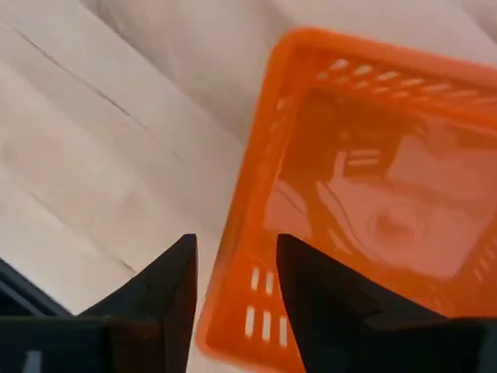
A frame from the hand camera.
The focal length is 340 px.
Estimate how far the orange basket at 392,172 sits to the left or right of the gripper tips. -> 6.6 centimeters right
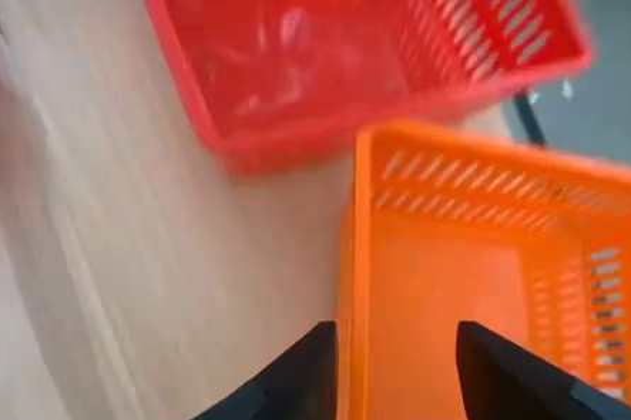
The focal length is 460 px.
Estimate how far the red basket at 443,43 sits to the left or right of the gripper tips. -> 2.8 centimeters right
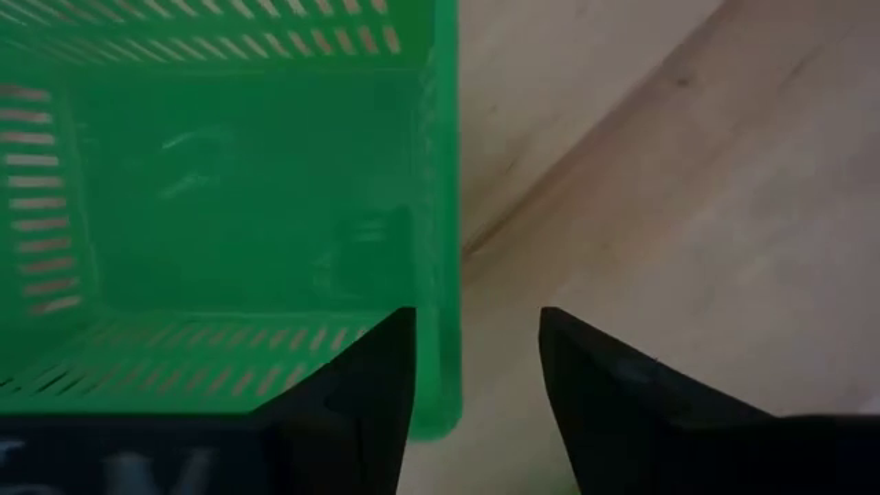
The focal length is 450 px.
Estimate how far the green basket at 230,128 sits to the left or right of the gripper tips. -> 8.2 centimeters left
